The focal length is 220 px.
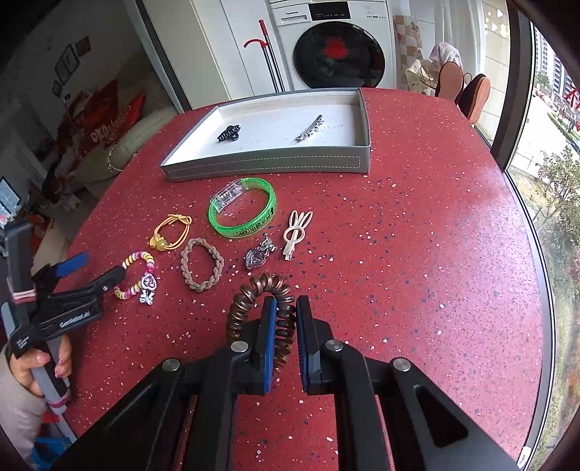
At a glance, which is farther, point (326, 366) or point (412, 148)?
point (412, 148)

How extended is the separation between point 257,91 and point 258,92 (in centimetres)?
1.2

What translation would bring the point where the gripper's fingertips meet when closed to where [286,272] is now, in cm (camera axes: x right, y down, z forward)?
(0.1, -1.5, 5.6)

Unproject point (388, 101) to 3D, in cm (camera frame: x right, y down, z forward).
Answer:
(19.9, -27.8, 32.3)

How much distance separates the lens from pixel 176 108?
3.388ft

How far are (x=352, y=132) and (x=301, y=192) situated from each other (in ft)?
0.437

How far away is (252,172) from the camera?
0.264 metres

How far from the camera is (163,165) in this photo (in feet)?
0.917

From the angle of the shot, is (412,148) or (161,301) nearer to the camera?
(161,301)

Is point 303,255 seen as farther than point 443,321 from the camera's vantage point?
Yes

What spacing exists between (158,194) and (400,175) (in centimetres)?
34.3

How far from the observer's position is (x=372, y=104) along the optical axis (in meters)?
0.324

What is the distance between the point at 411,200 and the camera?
0.195 m

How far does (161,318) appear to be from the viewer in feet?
0.614

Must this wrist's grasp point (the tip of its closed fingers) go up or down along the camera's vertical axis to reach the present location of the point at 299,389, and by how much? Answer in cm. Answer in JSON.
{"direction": "down", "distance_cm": 6.3}

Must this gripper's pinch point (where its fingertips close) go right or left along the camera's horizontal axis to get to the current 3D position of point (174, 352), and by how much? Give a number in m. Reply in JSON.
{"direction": "left", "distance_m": 0.098}

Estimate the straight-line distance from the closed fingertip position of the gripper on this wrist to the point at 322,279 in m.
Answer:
0.055

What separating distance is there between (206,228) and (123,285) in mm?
133

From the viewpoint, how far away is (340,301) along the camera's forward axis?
162 mm

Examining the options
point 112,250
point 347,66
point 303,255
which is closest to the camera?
point 303,255

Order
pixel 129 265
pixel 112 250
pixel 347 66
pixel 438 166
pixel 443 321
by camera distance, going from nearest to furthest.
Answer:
pixel 443 321
pixel 438 166
pixel 129 265
pixel 112 250
pixel 347 66

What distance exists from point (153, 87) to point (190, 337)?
168.1 centimetres

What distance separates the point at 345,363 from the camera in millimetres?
63

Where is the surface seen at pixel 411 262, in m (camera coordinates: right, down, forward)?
(0.105, 0.012, 0.163)

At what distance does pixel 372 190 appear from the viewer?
0.213 m

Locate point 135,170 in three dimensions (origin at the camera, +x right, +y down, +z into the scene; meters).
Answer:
(-0.337, -0.175, 0.404)

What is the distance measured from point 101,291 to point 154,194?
0.202 metres
